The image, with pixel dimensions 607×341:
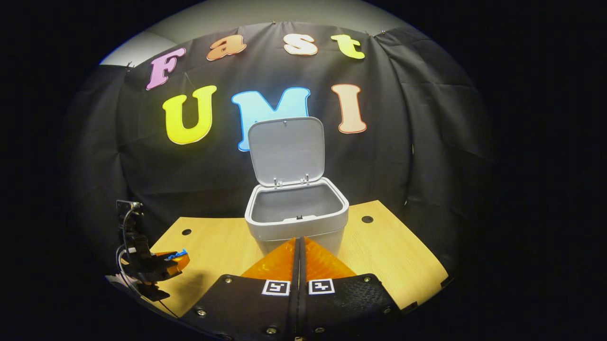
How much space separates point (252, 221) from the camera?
0.788 ft

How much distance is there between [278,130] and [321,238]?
27.3cm

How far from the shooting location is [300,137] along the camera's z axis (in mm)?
345

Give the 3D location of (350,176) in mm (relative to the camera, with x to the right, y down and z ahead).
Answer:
(251, 15, 741)

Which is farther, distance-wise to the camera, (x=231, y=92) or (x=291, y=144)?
(x=231, y=92)

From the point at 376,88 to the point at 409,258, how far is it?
884mm

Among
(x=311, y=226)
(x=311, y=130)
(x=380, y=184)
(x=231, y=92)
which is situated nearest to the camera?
(x=311, y=226)

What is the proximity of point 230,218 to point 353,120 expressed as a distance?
0.82m

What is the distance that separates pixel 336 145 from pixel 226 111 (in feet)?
1.76

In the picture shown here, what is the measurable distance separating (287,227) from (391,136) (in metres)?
0.77

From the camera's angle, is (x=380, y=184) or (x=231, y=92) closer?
(x=231, y=92)

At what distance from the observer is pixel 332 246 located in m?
0.28

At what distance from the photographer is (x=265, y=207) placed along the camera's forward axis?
396 millimetres

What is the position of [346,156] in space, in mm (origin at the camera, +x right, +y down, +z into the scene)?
(221, -101, 705)

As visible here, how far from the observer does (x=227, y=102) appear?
0.54m

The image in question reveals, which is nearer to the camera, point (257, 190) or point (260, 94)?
point (257, 190)

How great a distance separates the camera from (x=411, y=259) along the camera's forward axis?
0.994ft

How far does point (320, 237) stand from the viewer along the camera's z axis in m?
0.26

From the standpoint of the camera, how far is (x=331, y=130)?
2.150 ft

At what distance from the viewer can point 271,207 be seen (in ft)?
1.32

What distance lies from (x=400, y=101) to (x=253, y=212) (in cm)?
94.5

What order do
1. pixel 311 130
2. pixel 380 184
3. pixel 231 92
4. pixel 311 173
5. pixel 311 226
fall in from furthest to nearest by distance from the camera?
1. pixel 380 184
2. pixel 231 92
3. pixel 311 173
4. pixel 311 130
5. pixel 311 226

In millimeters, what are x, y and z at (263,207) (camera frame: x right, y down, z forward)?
(-100, 101, 390)
